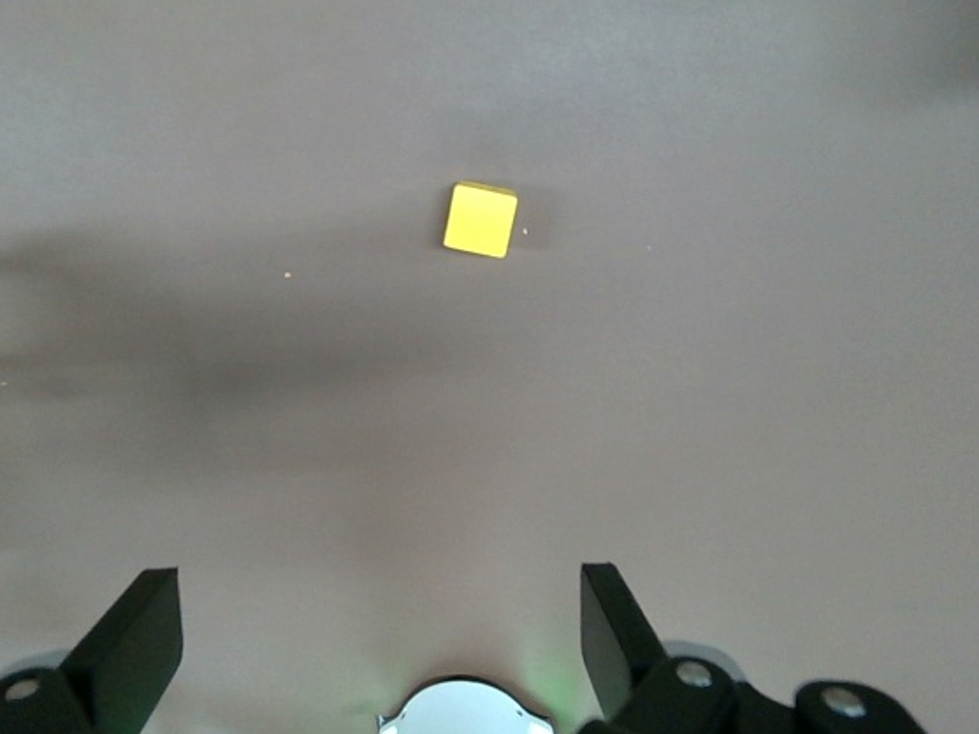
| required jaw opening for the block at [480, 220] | 54mm. |
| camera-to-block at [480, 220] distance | 533mm. |
